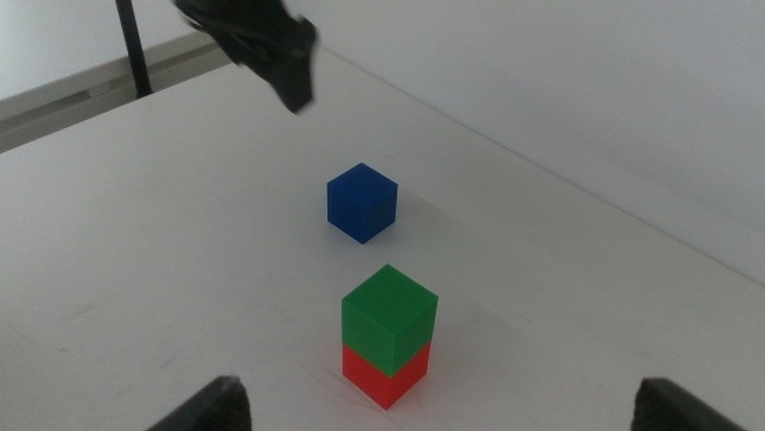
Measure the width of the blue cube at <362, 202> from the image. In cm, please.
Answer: 7.5
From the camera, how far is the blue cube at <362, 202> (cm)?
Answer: 60.0
